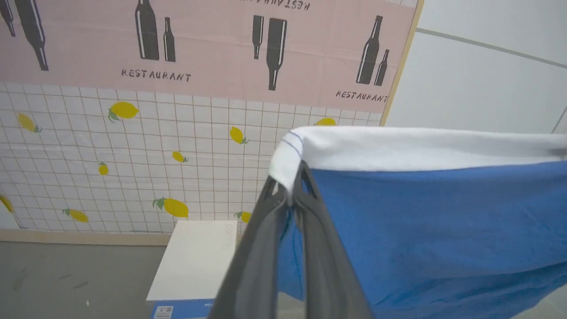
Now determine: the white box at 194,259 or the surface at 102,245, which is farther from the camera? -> The surface at 102,245
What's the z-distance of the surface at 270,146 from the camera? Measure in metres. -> Approx. 0.702 m
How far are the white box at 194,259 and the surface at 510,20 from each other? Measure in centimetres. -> Approx. 147.8 cm
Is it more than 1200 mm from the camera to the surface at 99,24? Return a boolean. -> False
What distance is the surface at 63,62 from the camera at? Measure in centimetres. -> Approx. 51.3 cm
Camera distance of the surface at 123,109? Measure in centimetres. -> Approx. 58.7 cm
